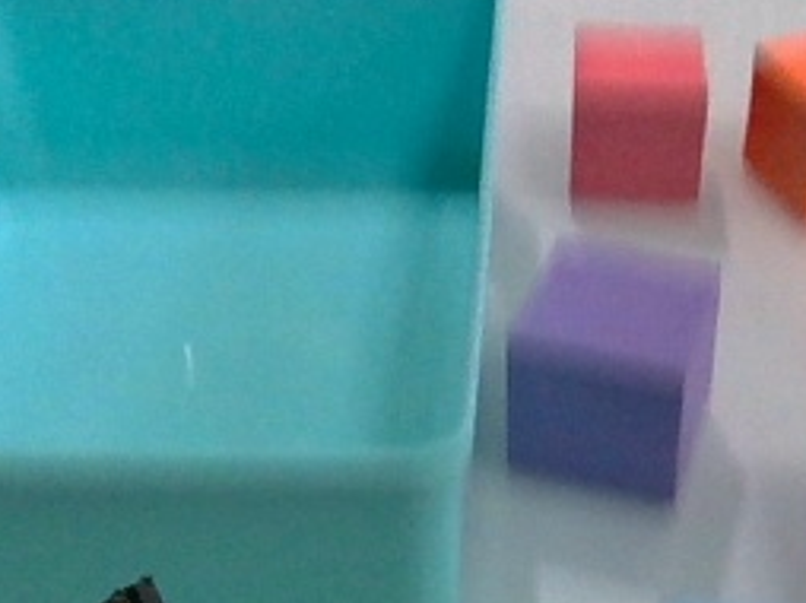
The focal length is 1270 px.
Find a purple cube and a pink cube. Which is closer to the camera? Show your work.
Purple cube: at (617, 328), depth: about 40.3 cm
Pink cube: at (639, 77), depth: about 54.7 cm
Depths: 40.3 < 54.7
Closer: purple cube
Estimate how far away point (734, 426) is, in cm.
46.3
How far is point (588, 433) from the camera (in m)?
0.412
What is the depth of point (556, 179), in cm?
60.4
